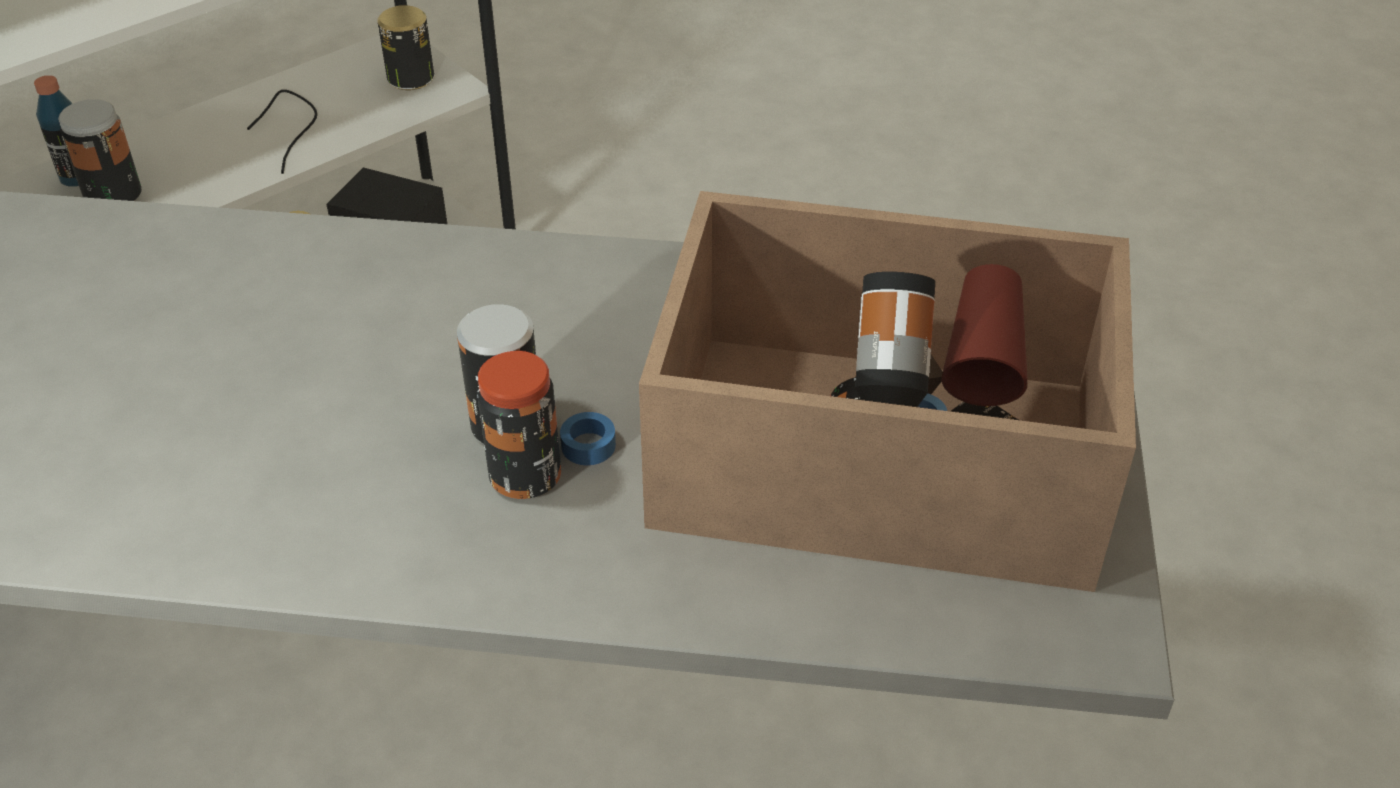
| range to the jar @ (519,424) | 1.24 m |
| viewer distance to the cup @ (988,338) | 1.24 m |
| depth of the spot at (983,546) | 1.22 m |
| Distance (the cup @ (988,338), the bottle @ (895,338)) | 0.09 m |
| the bottle @ (895,338)/the spot at (628,133) closer to camera | The bottle @ (895,338) |
| 3D dist the jar @ (519,424) to the spot at (907,537) | 0.33 m |
| farther from lens, the spot at (907,537) or the spot at (943,64) | The spot at (943,64) |
